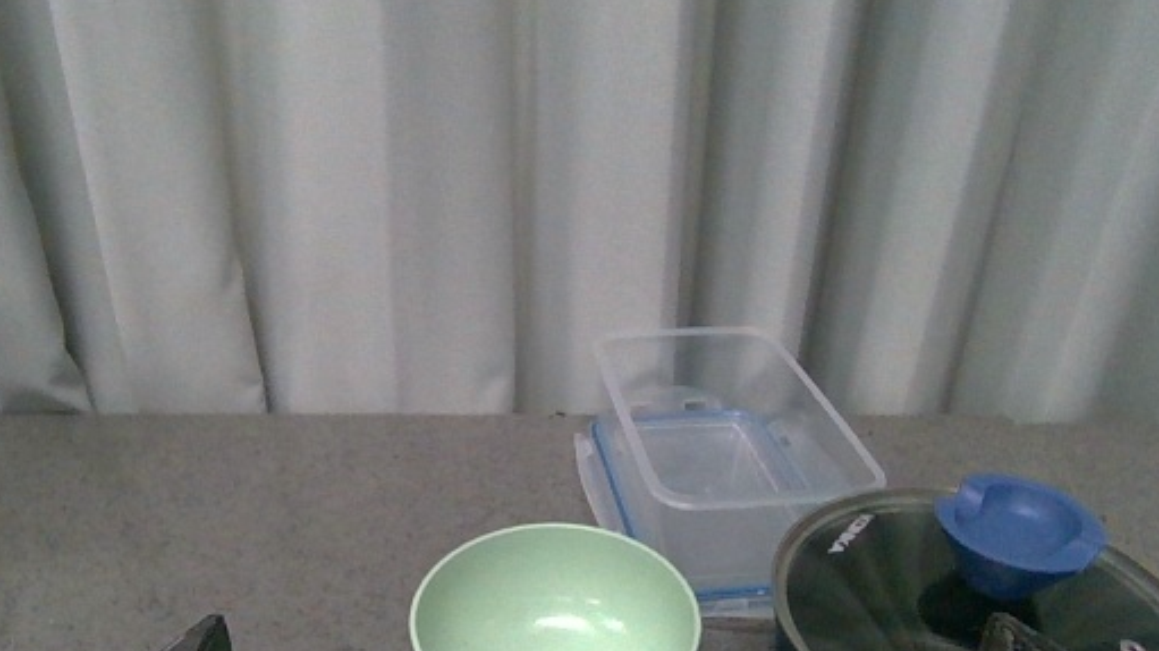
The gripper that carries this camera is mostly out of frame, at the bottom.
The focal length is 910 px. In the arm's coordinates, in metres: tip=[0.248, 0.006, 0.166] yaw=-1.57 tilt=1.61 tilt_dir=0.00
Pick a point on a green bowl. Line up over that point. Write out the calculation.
Green bowl: at (554, 643)
Where the gripper would land: below the picture
Gap right in the picture ≈ 0.006 m
Gap up in the picture ≈ 0.287 m
Picture right, in the arm's axes = (cos(yaw), sin(yaw)) = (cos(-1.57), sin(-1.57)) = (0.001, -1.000)
Picture up, in the arm's axes = (-sin(yaw), cos(yaw)) = (1.000, 0.001)
Move = gap right * picture right + gap up * picture up = 0.006 * (0.001, -1.000) + 0.287 * (1.000, 0.001) = (0.287, -0.006) m
Goal = tip + move = (0.248, 0.006) + (0.287, -0.006) = (0.535, 0.000) m
Distance to move = sqrt(0.287^2 + (-0.006)^2) = 0.287 m
Already lined up (within 0.02 m)? 0.287 >= 0.02, so no
